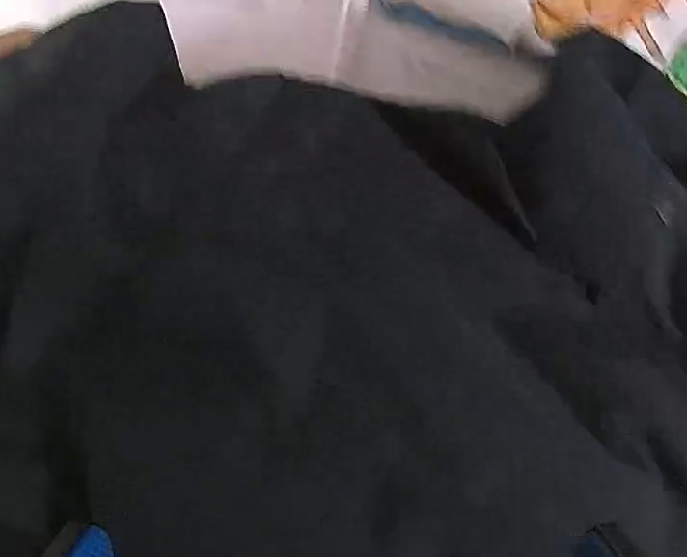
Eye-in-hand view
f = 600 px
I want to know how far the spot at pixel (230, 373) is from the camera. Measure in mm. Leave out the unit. 160
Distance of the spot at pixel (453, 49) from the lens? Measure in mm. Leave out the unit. 362
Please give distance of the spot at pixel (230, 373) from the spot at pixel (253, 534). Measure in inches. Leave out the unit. 1.8
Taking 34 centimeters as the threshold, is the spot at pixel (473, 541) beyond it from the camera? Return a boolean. false
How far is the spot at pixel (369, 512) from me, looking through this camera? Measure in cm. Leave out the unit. 14.2
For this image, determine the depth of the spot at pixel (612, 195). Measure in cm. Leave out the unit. 25.7
